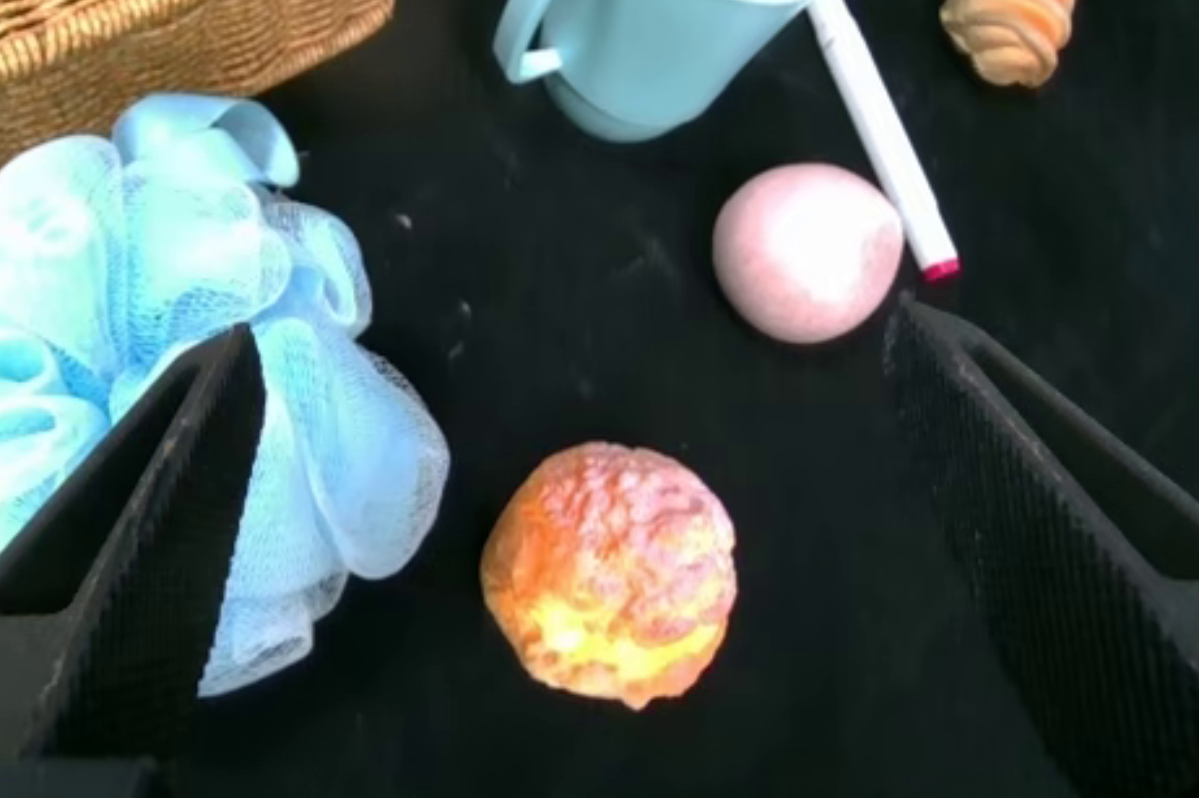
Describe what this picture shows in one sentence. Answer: Two black gripper fingers reach over a dark surface holding a blue bath pouf, a wicker basket, a light blue container with a handle, a white pen with a red end, a smooth pink rounded object and baked-looking items.
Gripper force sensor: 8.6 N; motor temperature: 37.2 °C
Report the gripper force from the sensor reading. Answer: 8.6 N
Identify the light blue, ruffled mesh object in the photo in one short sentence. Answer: It is a bath pouf.
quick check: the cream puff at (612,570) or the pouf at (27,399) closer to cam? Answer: the pouf
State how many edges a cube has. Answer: 12 edges
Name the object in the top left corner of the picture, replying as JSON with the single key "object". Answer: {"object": "wicker basket"}
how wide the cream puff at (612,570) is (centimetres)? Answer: 7.4cm
